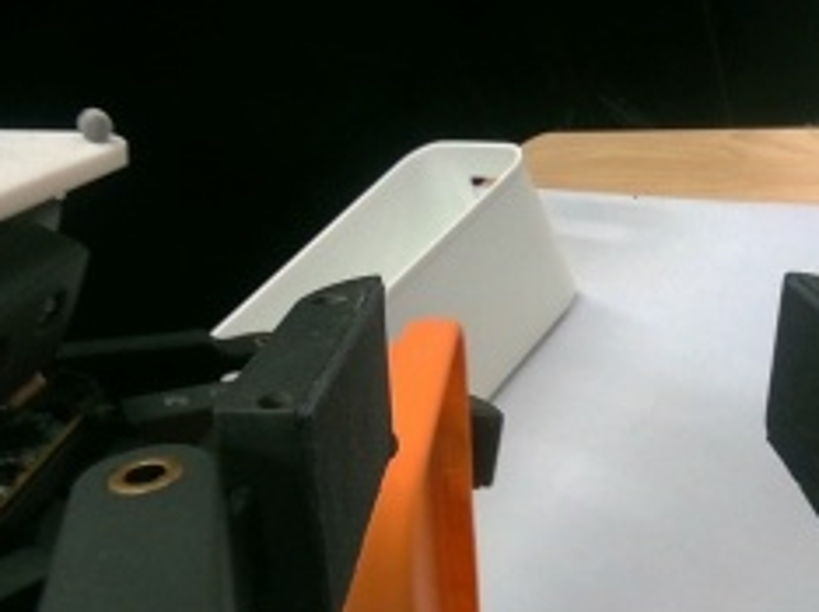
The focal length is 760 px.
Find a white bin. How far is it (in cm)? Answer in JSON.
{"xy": [407, 225], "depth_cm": 44.8}
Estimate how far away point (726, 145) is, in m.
0.531
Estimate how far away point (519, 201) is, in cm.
38.2
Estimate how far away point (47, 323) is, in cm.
15.0
